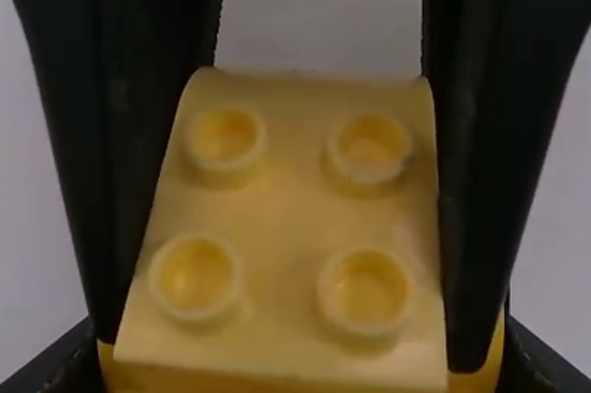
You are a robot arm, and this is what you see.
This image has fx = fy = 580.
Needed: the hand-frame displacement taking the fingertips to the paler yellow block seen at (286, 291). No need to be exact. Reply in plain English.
The paler yellow block seen at (286, 291) is 1 mm left, 31 mm up and 21 mm back.
